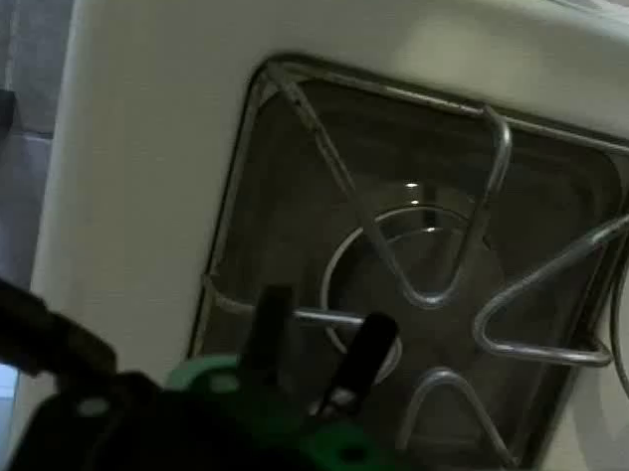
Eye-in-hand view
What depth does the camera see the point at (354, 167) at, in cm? 35.1 centimetres
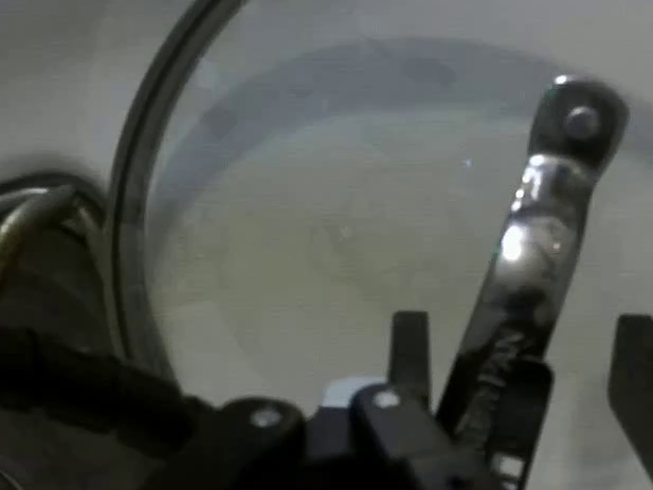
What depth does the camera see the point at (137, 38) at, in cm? 21.0 centimetres
